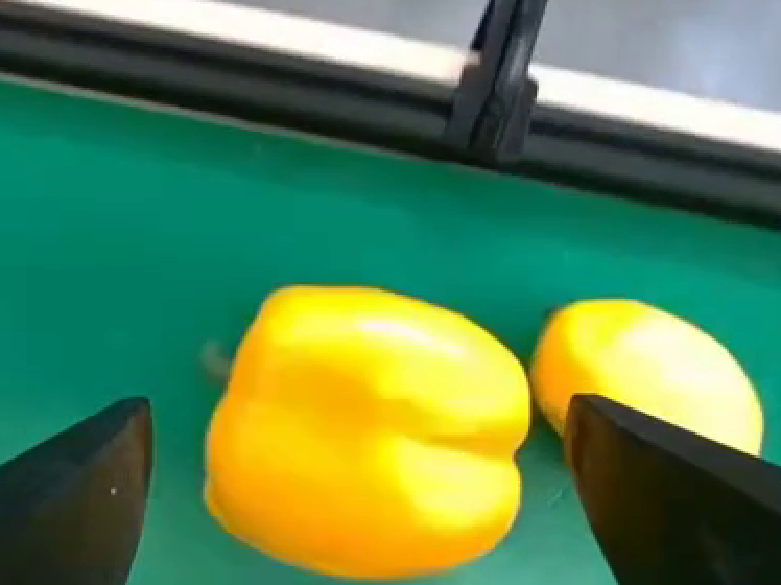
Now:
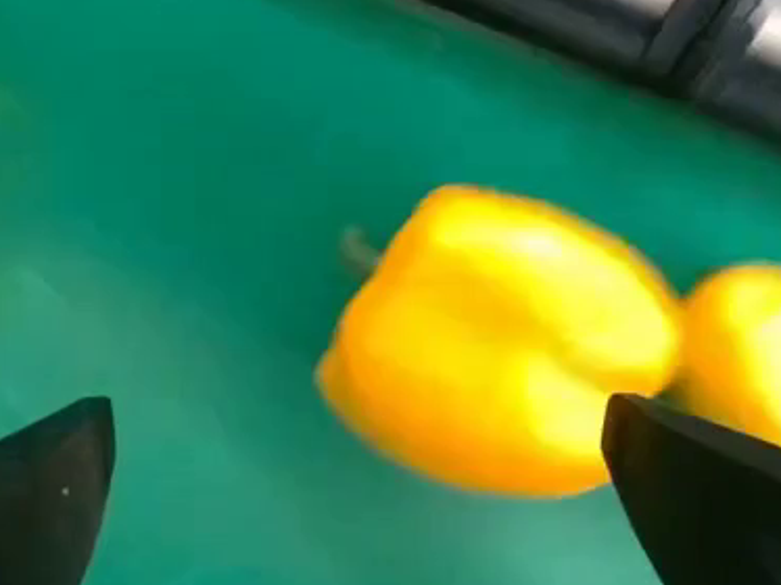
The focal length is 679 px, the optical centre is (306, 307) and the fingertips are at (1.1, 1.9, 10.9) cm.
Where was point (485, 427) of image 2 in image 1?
[370, 511]
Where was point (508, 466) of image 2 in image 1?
[402, 545]
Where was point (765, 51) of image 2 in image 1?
[549, 114]
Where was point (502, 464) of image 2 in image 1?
[395, 545]
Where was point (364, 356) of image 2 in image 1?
[236, 464]
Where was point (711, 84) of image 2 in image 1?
[507, 149]
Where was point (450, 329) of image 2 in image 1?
[310, 424]
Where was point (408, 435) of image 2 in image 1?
[297, 538]
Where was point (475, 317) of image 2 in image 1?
[331, 408]
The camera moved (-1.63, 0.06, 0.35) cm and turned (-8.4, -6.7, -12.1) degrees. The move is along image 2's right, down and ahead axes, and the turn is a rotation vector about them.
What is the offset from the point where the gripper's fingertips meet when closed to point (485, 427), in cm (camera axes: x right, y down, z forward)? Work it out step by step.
In image 1: (370, 511)
Lens distortion: small
Corrected for the turn = (370, 511) rotated by (8.4, 6.7, 12.1) degrees = (414, 426)
Parallax in x = 414 - 485 = -71 px
Pixels from centre = 414 - 306 = 108 px
Depth = (focal length * move right - pixels from centre * move ahead) / parallax = (679 * (-1.63) - 108 * 0.35) / (-71) = (-1106.77 - 37.8) / (-71) = -1144.57 / (-71) = 16.1 cm
Right of the camera = (x - centre x) * depth / focal length = (485 - 306) * 16.1 / 679 = 4.2 cm
Down from the camera = (y - centre y) * depth / focal length = (427 - 307) * 16.1 / 679 = 2.8 cm
From the fingertips = (right, down, depth) - fingertips = (4.2, 2.8, 16.1) - (1.1, 1.9, 10.9) = (3.1, 0.9, 5.2) cm
Between the fingers? no
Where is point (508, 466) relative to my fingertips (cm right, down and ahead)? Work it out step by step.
In image 1: (402, 545)
Lens distortion: small
Corrected for the turn = (402, 545) rotated by (8.4, 6.7, 12.1) degrees = (437, 464)
Parallax in x = 437 - 508 = -71 px
Pixels from centre = 437 - 306 = 131 px
Depth = (focal length * move right - pixels from centre * move ahead) / parallax = (679 * (-1.63) - 131 * 0.35) / (-71) = (-1106.77 - 45.85) / (-71) = -1152.62 / (-71) = 16.2 cm
Right of the camera = (x - centre x) * depth / focal length = (508 - 306) * 16.2 / 679 = 4.8 cm
Down from the camera = (y - centre y) * depth / focal length = (466 - 307) * 16.2 / 679 = 3.8 cm
From the fingertips = (right, down, depth) - fingertips = (4.8, 3.8, 16.2) - (1.1, 1.9, 10.9) = (3.7, 1.9, 5.3) cm
Between the fingers? no
